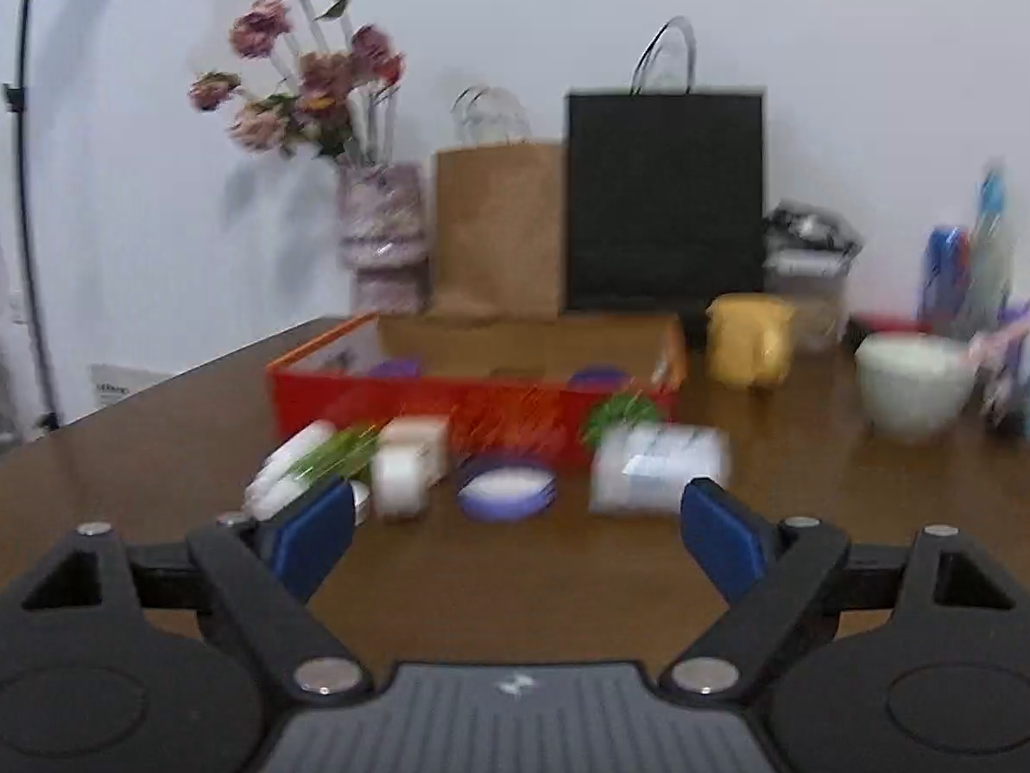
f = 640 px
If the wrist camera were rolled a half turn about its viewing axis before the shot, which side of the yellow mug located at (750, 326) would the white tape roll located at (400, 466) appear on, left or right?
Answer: Right
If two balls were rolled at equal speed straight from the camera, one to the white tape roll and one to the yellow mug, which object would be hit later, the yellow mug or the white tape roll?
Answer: The yellow mug
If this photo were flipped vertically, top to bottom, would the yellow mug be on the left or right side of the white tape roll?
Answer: Right
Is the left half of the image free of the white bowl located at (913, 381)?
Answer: Yes
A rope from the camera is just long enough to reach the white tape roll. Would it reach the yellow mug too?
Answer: No
